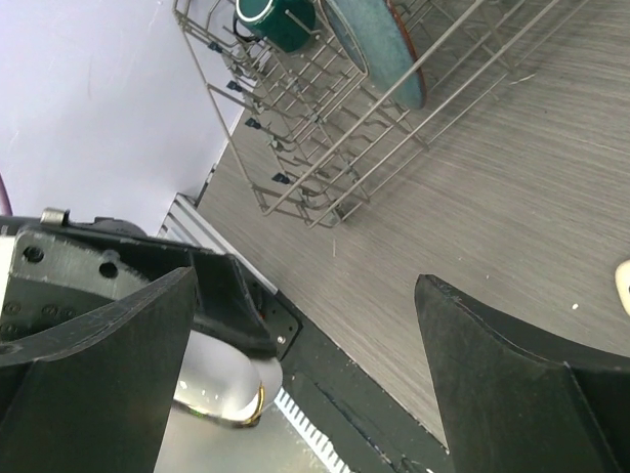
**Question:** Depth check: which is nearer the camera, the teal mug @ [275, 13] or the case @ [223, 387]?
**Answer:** the case

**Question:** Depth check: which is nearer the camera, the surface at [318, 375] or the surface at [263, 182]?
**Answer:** the surface at [318, 375]

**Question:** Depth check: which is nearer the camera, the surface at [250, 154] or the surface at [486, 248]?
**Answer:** the surface at [486, 248]

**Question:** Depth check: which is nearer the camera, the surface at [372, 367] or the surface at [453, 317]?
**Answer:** the surface at [453, 317]

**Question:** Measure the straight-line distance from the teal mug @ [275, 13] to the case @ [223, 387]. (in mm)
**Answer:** around 517 mm

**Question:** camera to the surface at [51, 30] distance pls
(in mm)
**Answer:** around 538 mm

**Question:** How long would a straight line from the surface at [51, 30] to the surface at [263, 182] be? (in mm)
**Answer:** around 357 mm

